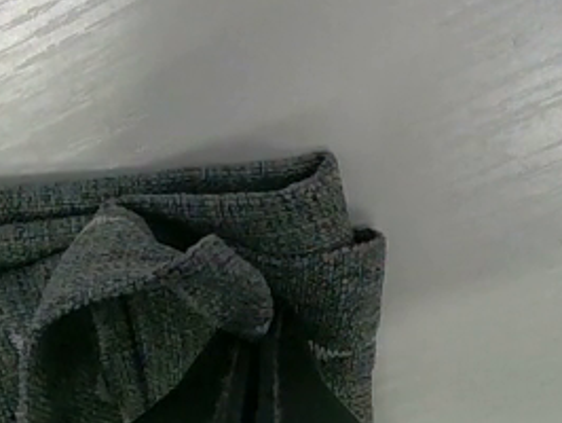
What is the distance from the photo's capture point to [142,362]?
15.3cm

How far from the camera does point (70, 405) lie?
156 mm

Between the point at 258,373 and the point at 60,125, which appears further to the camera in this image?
the point at 60,125

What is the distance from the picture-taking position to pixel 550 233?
14.5 cm

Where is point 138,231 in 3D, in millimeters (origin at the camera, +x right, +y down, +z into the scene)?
(-24, 3, 142)

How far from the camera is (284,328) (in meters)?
0.134

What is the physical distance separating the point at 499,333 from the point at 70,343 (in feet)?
0.256

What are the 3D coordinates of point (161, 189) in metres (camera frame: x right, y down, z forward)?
(-0.020, -0.004, 0.143)

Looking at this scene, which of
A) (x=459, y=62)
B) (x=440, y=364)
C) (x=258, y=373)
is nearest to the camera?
(x=258, y=373)

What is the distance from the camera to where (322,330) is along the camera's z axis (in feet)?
0.479

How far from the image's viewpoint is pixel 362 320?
0.147 m

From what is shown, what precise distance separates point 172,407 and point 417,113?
6.5 centimetres

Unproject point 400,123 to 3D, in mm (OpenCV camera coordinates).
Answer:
(20, -14, 139)

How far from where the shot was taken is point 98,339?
5.92 inches

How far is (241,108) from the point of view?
13.9 cm

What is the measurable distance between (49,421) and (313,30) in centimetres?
8.7

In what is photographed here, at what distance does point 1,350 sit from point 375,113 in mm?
80

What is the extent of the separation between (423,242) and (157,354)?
0.170 ft

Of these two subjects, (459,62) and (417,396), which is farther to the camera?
(417,396)

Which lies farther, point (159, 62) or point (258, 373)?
point (159, 62)

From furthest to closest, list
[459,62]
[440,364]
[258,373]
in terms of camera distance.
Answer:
[440,364] → [459,62] → [258,373]

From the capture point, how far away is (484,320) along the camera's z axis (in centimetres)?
15.3

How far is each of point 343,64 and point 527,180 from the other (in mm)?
37
